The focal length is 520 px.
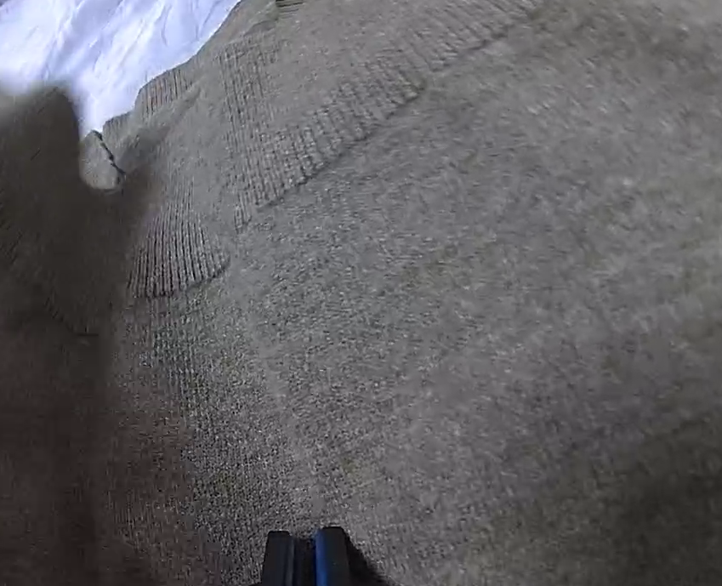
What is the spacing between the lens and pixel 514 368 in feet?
0.294

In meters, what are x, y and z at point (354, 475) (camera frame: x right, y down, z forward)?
(-0.001, 0.037, 0.102)

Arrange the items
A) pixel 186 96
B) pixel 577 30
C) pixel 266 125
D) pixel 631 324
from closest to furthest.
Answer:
pixel 631 324, pixel 577 30, pixel 266 125, pixel 186 96

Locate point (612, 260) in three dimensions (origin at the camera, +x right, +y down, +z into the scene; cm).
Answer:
(4.3, -0.7, 8.4)

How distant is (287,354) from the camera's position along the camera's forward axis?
12.1 cm

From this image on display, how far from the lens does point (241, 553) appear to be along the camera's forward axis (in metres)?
0.108

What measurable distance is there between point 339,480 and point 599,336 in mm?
59

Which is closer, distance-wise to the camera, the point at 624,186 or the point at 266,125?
the point at 624,186

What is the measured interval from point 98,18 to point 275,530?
35.0 cm

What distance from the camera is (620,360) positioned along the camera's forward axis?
78 mm

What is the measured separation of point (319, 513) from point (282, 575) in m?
0.020

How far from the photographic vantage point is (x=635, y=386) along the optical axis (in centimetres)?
7.5

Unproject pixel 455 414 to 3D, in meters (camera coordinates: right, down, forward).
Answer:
(0.018, 0.022, 0.094)

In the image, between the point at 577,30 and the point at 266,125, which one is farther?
the point at 266,125

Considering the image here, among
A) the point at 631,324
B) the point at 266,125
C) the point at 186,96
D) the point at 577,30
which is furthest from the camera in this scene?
the point at 186,96

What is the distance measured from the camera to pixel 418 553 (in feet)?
0.290

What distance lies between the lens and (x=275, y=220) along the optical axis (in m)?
0.135

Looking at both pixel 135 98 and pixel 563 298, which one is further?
pixel 135 98

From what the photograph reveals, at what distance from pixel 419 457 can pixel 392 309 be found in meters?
0.031

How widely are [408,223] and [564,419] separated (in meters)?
0.052

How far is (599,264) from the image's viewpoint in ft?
0.278

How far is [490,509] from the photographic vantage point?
84mm

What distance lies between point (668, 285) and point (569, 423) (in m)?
0.029
